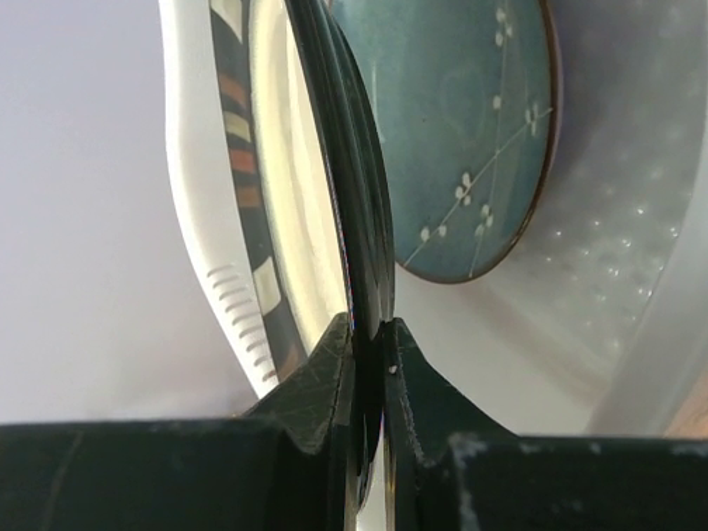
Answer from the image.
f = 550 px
Quick one: depth of the surface at column 315, row 427? In centimeters, please. Just the number.
7.7
Nearer to camera: the surface at column 6, row 336, or the blue plate at pixel column 457, row 97?
blue plate at pixel column 457, row 97
